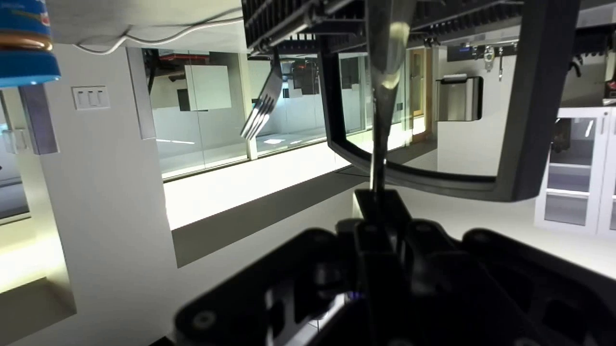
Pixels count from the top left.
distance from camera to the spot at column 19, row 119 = 169 centimeters.
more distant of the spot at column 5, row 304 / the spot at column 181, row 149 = The spot at column 181, row 149.
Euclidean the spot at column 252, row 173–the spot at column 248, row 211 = 123 centimeters.
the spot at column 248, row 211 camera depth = 318 centimeters.
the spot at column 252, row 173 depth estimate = 435 centimeters.
